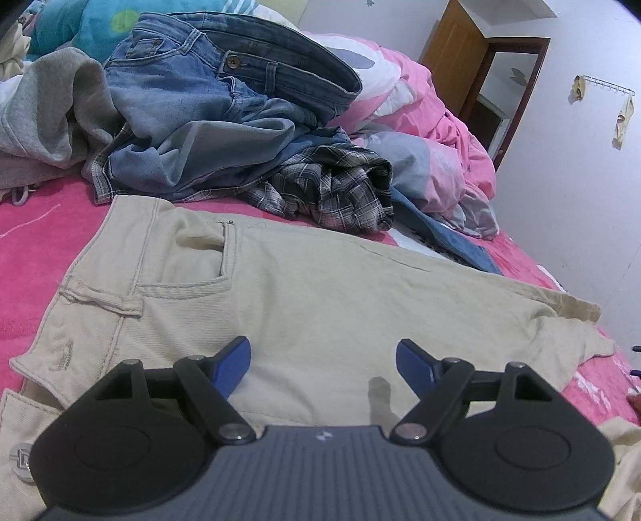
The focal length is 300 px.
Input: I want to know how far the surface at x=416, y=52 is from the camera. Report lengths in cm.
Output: 199.1
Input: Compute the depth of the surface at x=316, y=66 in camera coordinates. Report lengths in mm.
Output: 325
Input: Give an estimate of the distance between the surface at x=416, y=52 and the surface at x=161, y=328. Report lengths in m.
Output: 2.858
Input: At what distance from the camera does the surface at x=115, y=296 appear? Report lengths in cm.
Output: 12.7
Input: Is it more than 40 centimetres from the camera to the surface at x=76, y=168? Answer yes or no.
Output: No
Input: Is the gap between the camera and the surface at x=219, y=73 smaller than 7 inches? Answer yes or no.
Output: No
